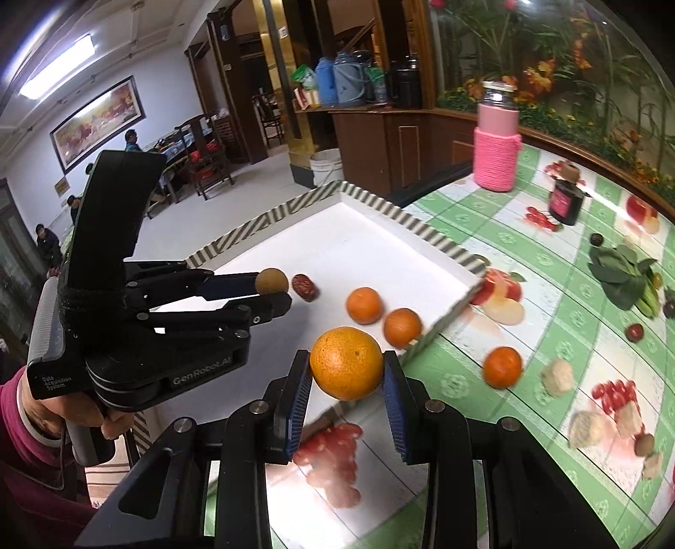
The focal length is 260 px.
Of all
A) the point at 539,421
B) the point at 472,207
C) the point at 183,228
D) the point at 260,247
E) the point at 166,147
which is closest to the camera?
the point at 539,421

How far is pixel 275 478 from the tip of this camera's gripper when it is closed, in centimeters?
11.1

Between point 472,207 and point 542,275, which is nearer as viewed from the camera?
point 542,275

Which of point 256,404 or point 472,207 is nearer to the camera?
point 256,404

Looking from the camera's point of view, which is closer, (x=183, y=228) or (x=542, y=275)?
(x=542, y=275)

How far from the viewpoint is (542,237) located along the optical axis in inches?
10.61

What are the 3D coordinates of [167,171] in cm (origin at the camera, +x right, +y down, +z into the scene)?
(-231.7, -156.7, 256.0)

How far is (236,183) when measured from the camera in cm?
271.3

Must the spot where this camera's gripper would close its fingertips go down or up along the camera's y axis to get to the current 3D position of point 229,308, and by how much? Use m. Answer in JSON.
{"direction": "up", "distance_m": 0.026}

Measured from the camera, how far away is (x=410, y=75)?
0.937 m

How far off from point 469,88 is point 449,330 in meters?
1.322

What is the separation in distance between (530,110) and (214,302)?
1.333 m

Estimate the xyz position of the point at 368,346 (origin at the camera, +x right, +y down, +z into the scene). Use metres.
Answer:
(0.010, 0.023, 0.108)

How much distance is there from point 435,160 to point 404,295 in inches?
52.48

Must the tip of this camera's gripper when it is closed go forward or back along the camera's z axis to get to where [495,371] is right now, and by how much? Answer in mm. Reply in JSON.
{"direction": "forward", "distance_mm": 28}

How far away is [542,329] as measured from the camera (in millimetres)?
189

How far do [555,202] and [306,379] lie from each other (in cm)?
42.1

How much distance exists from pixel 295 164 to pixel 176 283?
2.341 m

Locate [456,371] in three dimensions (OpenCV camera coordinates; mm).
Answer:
(88, 63, 184)

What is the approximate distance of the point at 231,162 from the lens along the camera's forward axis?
3.420 m

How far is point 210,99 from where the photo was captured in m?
3.094

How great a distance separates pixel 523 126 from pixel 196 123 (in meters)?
2.843

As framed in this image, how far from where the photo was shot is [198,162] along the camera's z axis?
227.7cm

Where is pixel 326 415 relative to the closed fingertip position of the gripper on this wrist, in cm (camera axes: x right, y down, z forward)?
(-1.2, 4.1, 1.9)

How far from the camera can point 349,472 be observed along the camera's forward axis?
14.5cm

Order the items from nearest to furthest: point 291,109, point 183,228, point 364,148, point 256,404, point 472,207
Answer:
point 256,404 → point 472,207 → point 364,148 → point 291,109 → point 183,228

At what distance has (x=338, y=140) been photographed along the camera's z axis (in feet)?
4.845
